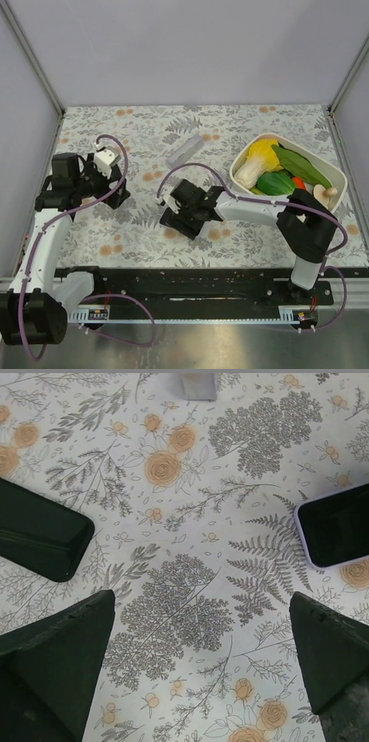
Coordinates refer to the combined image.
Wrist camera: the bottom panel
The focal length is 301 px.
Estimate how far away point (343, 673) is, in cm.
9.2
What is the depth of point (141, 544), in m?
0.322
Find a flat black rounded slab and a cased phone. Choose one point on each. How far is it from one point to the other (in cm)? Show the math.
Flat black rounded slab: pixel (22, 523), depth ~ 31.5 cm
Cased phone: pixel (345, 527), depth ~ 30.8 cm
Offset across the image ~ 33.8 cm
Depth offset = 31.5 - 30.8 = 0.7 cm
Total distance = sqrt(offset across the image**2 + depth offset**2) = sqrt(33.8**2 + 0.7**2) = 33.8 cm
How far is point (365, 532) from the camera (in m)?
0.305
